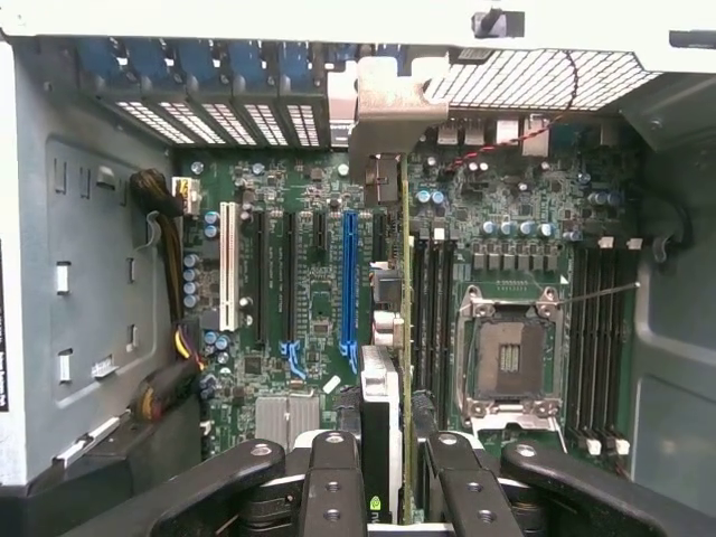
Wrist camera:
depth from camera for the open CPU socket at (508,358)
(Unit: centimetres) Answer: 31.4 centimetres
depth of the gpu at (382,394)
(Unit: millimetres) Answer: 131 millimetres
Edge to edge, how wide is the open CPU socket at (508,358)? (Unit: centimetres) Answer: 7.8 centimetres
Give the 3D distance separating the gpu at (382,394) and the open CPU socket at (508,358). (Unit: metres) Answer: 0.210 metres
